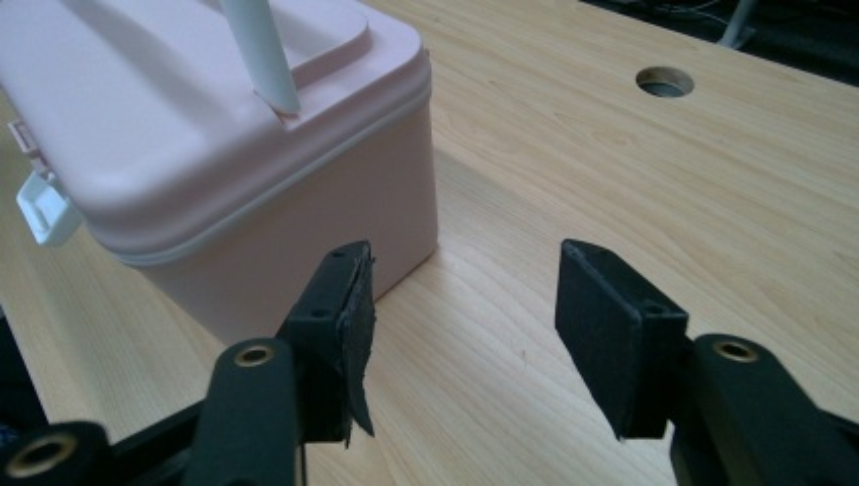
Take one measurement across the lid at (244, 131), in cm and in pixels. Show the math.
Real span ≈ 12.8 cm
Edges: (31, 131), (371, 131)
Apparent span = 371 - 31 = 340 px
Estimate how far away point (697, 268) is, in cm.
28.1
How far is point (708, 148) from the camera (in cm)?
34.3
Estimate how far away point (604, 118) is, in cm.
37.4
